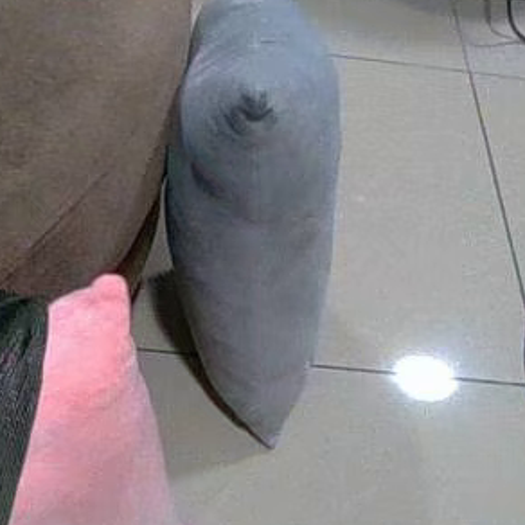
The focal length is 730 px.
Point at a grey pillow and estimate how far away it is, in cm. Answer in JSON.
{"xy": [252, 187], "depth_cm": 53.9}
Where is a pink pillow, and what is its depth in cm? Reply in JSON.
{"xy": [80, 493], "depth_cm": 40.8}
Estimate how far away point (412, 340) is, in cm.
83.1
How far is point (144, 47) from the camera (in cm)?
54.4
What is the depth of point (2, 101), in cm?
45.7
